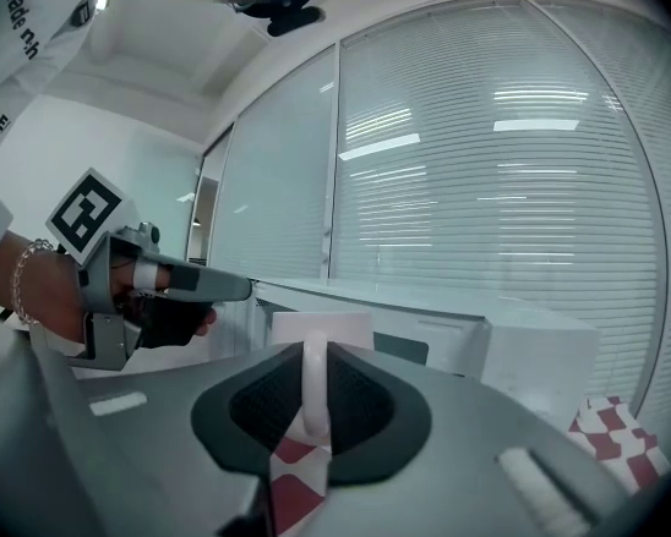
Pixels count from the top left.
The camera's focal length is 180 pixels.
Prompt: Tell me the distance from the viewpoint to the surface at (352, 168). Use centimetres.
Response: 60.8

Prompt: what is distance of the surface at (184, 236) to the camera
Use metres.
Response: 1.822

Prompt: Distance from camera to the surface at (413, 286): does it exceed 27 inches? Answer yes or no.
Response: no

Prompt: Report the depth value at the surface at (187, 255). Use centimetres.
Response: 186.2

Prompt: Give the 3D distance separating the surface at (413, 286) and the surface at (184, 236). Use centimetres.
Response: 248.7

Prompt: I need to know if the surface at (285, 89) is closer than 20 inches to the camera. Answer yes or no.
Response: no

